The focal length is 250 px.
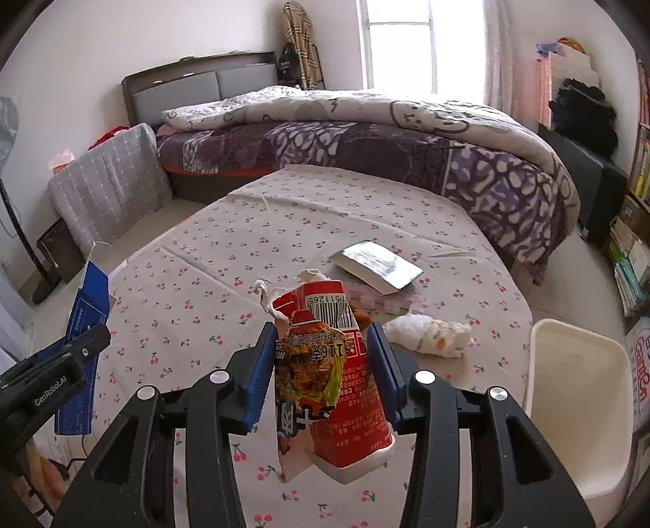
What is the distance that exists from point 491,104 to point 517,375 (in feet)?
7.743

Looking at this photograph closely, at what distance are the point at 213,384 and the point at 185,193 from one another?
4.601ft

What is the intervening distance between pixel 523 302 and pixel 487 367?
0.398 ft

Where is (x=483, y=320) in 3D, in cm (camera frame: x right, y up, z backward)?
(17.6, -6.3, -23.9)

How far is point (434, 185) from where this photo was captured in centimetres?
48.7

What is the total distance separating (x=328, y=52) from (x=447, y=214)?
2.759 meters

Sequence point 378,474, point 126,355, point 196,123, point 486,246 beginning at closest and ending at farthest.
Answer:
point 378,474
point 126,355
point 486,246
point 196,123

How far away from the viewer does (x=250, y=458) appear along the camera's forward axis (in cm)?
15.9

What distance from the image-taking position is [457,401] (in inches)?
2.57

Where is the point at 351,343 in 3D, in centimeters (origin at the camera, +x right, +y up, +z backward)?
(1.1, -3.3, -10.3)

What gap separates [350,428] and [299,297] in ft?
0.201

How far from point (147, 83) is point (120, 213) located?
96.8cm

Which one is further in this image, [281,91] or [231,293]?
[281,91]

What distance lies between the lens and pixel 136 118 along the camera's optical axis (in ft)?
3.650

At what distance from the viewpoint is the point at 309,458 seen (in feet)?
0.290

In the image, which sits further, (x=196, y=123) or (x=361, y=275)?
(x=196, y=123)

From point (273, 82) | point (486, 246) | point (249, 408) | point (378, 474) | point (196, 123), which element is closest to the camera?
point (249, 408)

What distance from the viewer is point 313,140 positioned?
61.4 cm

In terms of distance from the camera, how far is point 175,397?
68mm

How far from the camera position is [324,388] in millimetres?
90

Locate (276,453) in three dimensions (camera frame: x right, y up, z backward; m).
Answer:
(-0.040, -0.155, -0.164)

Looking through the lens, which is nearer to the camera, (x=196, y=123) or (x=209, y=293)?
(x=209, y=293)

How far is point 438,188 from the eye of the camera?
484mm
